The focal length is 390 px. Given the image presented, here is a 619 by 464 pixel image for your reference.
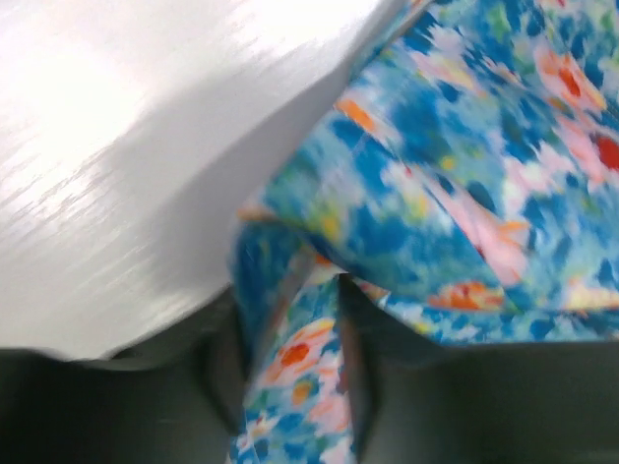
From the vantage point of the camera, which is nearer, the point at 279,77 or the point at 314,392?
the point at 279,77

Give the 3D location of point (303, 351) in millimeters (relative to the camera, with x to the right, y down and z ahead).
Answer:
(-2, 49, 158)

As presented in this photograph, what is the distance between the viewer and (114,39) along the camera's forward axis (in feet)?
0.385

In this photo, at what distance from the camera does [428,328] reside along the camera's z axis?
174 millimetres

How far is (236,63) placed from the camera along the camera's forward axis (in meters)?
0.130

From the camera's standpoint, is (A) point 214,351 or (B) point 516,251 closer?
(A) point 214,351

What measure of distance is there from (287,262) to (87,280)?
73mm

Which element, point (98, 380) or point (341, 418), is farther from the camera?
point (341, 418)

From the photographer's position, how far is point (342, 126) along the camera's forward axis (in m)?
0.132

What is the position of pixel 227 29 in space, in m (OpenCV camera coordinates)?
(-0.027, -0.066, 0.126)

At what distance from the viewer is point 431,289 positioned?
0.138 m

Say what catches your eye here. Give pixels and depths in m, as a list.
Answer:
- blue cloth (290, 370): 0.161 m

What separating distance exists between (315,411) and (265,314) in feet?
0.219

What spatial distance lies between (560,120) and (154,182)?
0.533 ft

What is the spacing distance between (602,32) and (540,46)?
3.0cm

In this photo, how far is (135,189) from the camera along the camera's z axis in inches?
5.23

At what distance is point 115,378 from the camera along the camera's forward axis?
4.3cm

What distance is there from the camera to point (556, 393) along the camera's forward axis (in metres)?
0.031
